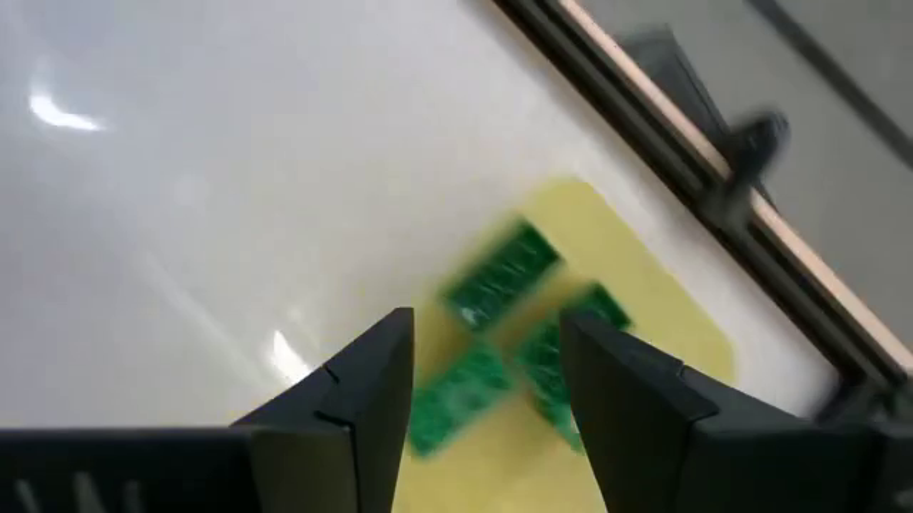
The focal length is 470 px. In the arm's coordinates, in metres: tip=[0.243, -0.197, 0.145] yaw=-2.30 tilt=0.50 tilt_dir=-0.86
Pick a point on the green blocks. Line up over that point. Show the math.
Green blocks: pixel (492, 278)
Going straight down, the gripper lands at: (460, 322)
Offset right in the picture: about 0.015 m
Offset up in the picture: about 0.020 m
Picture right, in the arm's axes = (cos(yaw), sin(yaw)) = (cos(-2.30), sin(-2.30)) = (-0.666, -0.746)
Picture up, in the arm's axes = (-sin(yaw), cos(yaw)) = (0.746, -0.666)
Move = offset right * picture right + offset up * picture up = 0.015 * (-0.666, -0.746) + 0.020 * (0.746, -0.666) = (0.005, -0.025) m
Goal = tip + move = (0.243, -0.197) + (0.005, -0.025) = (0.248, -0.222) m
Length of the move = sqrt(0.005^2 + (-0.025)^2) = 0.025 m
Lined up before the move (within 0.02 m)? 0.025 >= 0.02, so no
